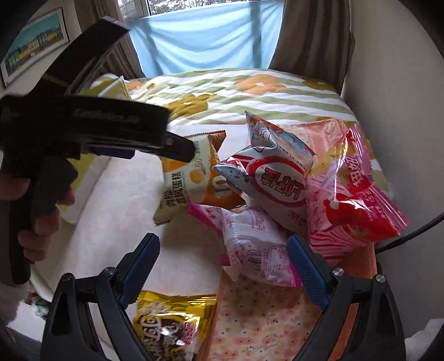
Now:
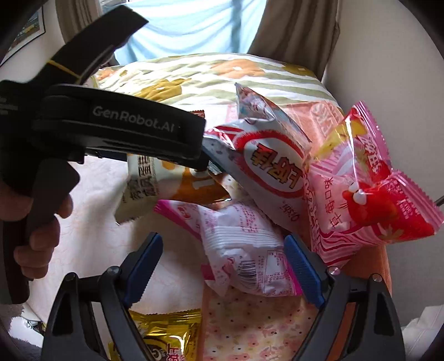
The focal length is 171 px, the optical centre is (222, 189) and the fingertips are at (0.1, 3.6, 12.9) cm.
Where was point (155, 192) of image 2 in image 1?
[186, 200]
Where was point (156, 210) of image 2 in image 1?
[189, 211]
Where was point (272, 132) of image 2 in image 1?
[276, 158]
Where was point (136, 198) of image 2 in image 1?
[170, 205]
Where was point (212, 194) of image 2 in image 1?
[231, 200]
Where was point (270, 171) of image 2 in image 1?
[276, 187]
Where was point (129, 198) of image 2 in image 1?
[165, 205]
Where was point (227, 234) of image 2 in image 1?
[240, 229]
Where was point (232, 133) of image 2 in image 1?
[246, 160]
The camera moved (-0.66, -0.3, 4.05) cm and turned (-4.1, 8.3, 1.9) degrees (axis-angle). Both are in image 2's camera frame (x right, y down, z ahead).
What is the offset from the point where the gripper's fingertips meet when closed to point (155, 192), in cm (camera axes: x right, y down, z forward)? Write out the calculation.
Match in image 1: (186, 200)
Lens distortion: small
Without the rotation = (186, 200) rotated by (4.1, -8.3, -1.9) degrees = (159, 190)
Parallax in x = 159 - 155 = 4 px, too small to triangulate
Estimated depth ≈ 13.0 cm
Right of the camera ≈ -5.3 cm
Down from the camera ≈ 0.2 cm
From the fingertips = (right, down, depth) - fingertips = (-5.3, 0.2, 13.0) - (0.1, 3.6, 12.9) = (-5.4, -3.4, 0.1) cm
Would the fingertips close on that exact spot? no
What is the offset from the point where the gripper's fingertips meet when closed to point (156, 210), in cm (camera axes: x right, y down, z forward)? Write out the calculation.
Match in image 1: (189, 211)
Lens distortion: small
Without the rotation = (189, 211) rotated by (4.1, -8.3, -1.9) degrees = (163, 201)
Parallax in y = 201 - 210 = -9 px, too small to triangulate
Estimated depth ≈ 12.6 cm
Right of the camera ≈ -5.1 cm
Down from the camera ≈ 1.6 cm
From the fingertips = (right, down, depth) - fingertips = (-5.1, 1.6, 12.6) - (0.1, 3.6, 12.9) = (-5.2, -2.0, -0.3) cm
Would the fingertips close on that exact spot? no
